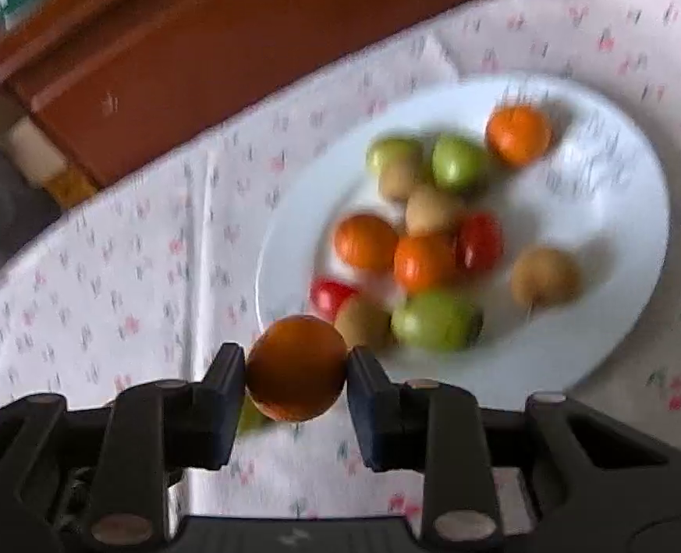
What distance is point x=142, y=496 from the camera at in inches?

2.5

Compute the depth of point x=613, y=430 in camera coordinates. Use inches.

3.1

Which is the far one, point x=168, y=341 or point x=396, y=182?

point x=168, y=341

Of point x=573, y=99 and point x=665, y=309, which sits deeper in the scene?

point x=573, y=99

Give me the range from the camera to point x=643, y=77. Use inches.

11.0

